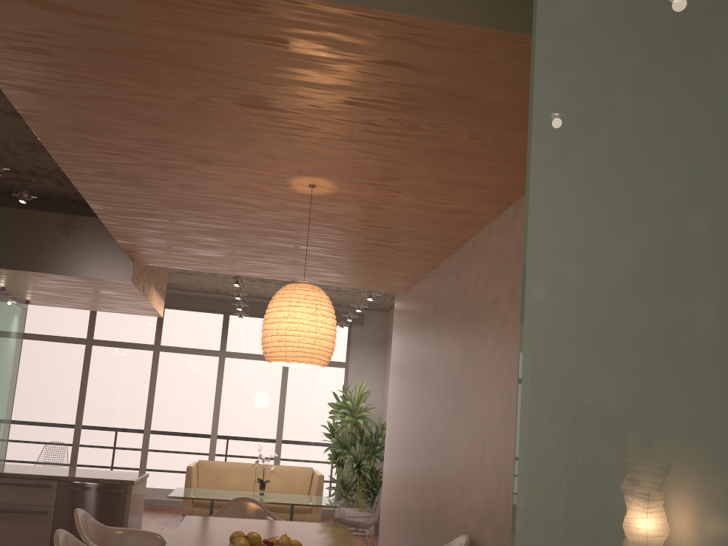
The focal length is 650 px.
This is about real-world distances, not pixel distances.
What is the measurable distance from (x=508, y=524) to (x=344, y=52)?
94.7 inches

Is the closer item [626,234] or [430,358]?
[626,234]

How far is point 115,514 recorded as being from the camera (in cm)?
493

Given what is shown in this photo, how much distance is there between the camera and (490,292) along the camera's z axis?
13.2ft

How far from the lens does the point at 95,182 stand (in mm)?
4000

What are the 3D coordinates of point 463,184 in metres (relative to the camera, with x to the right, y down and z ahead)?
(0.54, -0.47, 3.61)

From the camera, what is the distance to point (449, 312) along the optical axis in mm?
4848

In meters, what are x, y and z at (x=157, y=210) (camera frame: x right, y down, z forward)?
(-1.40, -0.42, 4.45)

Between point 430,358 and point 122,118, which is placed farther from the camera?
point 430,358

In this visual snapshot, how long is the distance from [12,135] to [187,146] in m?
2.36

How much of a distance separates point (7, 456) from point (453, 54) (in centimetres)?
969

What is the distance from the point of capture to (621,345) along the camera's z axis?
957 mm

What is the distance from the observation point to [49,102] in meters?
3.02

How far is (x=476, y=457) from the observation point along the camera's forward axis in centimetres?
390

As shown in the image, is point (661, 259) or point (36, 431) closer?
point (661, 259)

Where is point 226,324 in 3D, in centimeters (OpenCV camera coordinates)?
(-222, 83, 1045)

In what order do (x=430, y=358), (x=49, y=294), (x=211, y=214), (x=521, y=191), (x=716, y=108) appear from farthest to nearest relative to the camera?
(x=49, y=294)
(x=430, y=358)
(x=211, y=214)
(x=521, y=191)
(x=716, y=108)

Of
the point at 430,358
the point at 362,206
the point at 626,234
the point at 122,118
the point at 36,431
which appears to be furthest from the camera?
the point at 36,431

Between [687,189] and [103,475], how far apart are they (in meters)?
5.28

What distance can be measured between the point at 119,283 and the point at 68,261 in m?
0.48

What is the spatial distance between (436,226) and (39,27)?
2.57 metres

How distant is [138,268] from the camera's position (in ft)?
20.8

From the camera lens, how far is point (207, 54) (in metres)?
2.54
